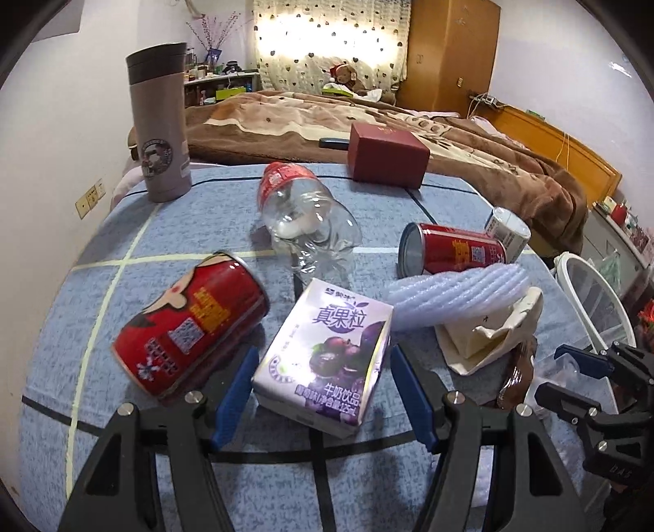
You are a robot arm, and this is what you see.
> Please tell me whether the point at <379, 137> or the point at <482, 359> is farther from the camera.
the point at <379, 137>
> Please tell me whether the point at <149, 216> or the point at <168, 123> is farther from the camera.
the point at <149, 216>
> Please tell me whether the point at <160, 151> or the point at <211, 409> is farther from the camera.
the point at <160, 151>
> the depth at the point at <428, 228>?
approx. 16.5 centimeters
